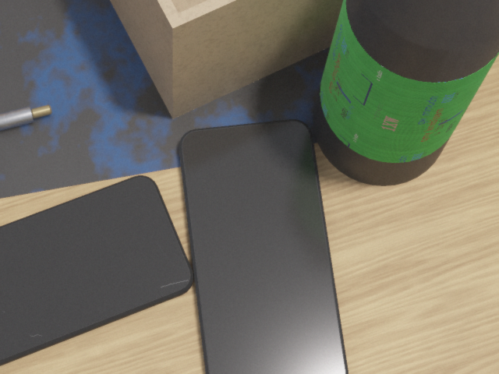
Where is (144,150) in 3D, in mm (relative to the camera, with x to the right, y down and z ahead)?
(-58, -20, 729)

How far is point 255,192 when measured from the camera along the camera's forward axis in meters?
0.717

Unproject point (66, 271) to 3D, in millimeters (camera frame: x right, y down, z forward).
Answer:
(-96, 45, 698)

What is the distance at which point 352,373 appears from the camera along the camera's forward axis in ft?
2.290

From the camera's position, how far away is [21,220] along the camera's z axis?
2.315 feet

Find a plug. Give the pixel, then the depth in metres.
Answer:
(23, 116), 0.722 metres

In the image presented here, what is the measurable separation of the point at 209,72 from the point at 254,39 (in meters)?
0.031

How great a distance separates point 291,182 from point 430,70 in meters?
0.162

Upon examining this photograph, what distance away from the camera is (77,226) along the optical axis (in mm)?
706

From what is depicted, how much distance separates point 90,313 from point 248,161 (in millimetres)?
119

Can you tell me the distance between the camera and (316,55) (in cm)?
75.2

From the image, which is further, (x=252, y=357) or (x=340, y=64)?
(x=252, y=357)

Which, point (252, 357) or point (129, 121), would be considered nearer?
point (252, 357)

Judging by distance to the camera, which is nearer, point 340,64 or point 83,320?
point 340,64

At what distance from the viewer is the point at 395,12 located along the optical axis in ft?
1.799

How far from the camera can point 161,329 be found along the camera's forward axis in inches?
27.55

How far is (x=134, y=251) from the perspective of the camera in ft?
2.308
